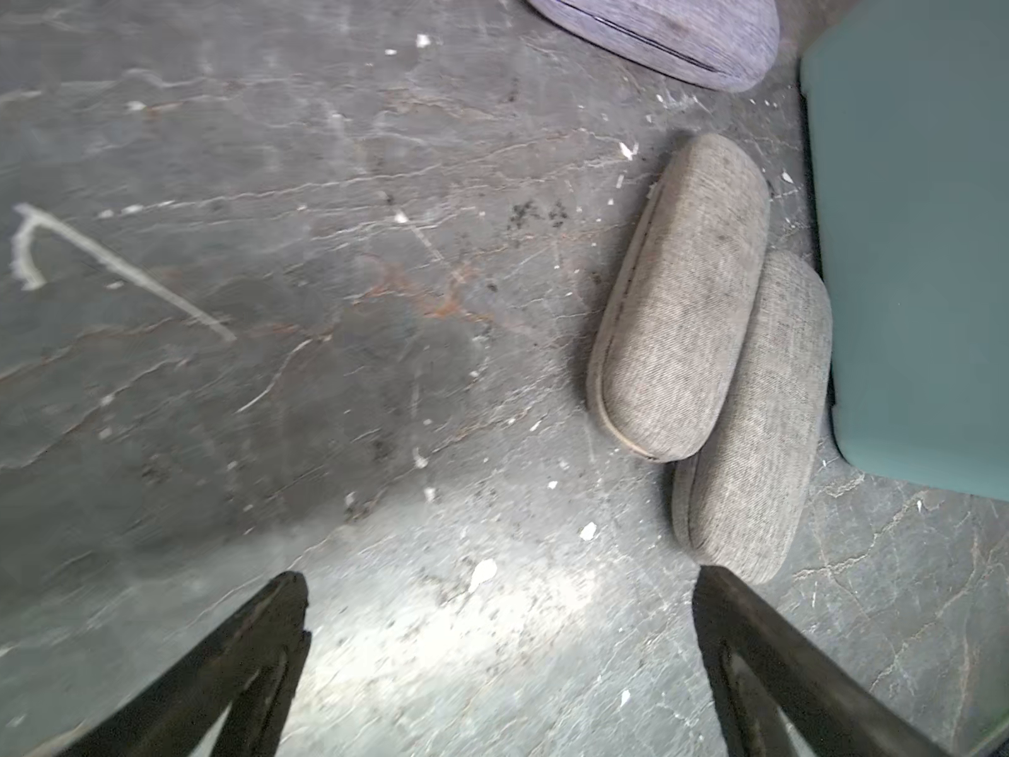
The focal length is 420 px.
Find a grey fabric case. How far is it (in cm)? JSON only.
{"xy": [671, 335], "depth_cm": 17.6}
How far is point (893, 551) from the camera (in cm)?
27.3
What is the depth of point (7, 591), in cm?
12.3
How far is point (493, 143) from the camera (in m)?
0.20
